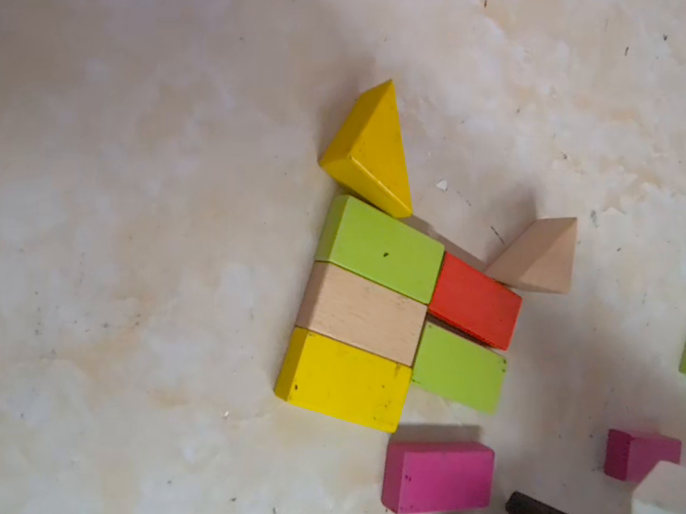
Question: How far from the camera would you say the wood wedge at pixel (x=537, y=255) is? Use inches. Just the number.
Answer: 11.3

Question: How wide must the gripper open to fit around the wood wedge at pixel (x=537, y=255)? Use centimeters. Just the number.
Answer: 3.8

